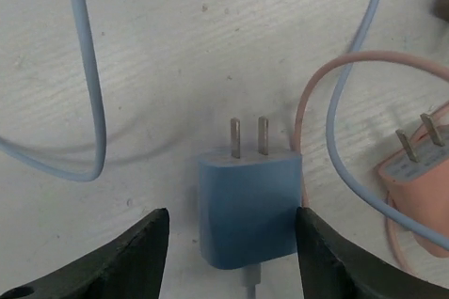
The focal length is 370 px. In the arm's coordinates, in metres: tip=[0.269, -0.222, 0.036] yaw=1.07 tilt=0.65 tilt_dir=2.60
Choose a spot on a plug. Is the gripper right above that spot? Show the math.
Plug: pixel (250, 190)
Going straight down, the gripper lands at: (233, 212)
Offset right in the image: about 0.007 m
Offset up in the image: about 0.011 m
Image right, in the arm's axes = (cos(yaw), sin(yaw)) = (cos(1.07), sin(1.07)) = (0.480, 0.877)
Image up, in the arm's axes = (-sin(yaw), cos(yaw)) = (-0.877, 0.480)
Move = offset right * image right + offset up * image up = 0.007 * (0.480, 0.877) + 0.011 * (-0.877, 0.480) = (-0.006, 0.011) m
Target = tip + move = (0.269, -0.222) + (-0.006, 0.011) = (0.263, -0.211) m
Length of the move = sqrt((-0.006)^2 + 0.011^2) = 0.013 m
Lined up (within 0.02 m)? 0.013 < 0.02, so yes
